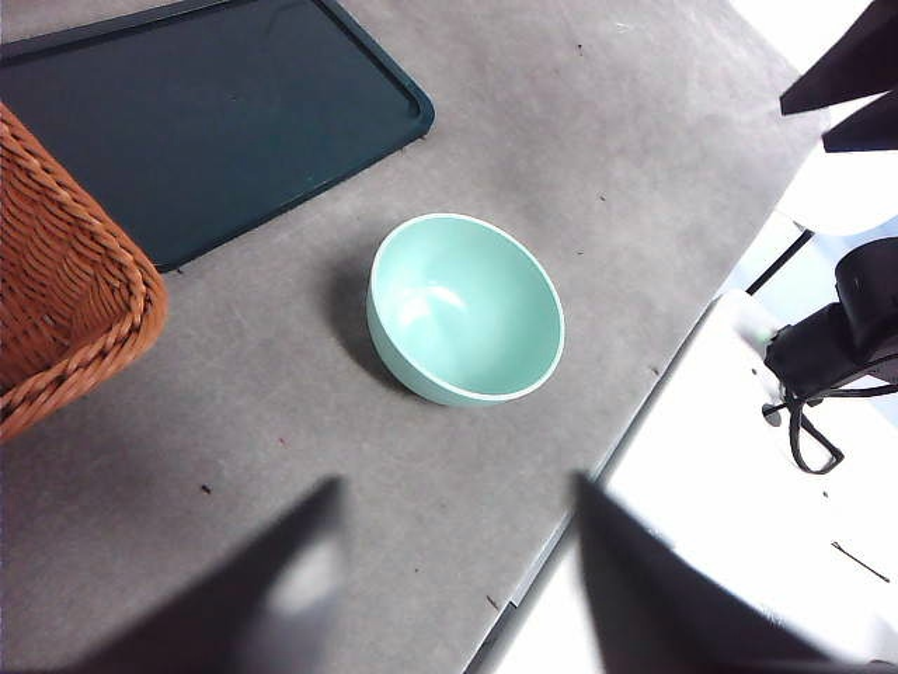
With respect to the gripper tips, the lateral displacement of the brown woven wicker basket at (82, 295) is seven inches left.
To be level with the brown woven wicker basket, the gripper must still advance seven inches.
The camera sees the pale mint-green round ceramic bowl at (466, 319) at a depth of sixteen inches.
